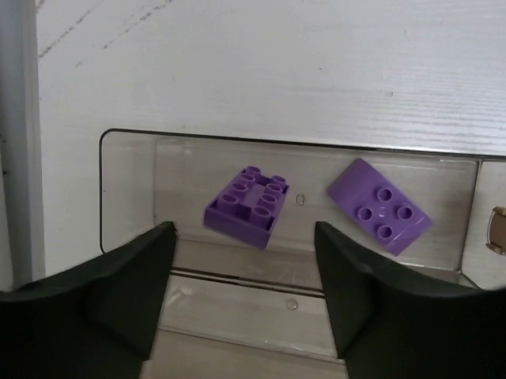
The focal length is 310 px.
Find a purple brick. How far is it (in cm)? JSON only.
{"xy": [362, 193], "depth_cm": 18.9}
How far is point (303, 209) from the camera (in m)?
0.216
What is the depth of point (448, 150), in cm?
19.3
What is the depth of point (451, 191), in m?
0.196
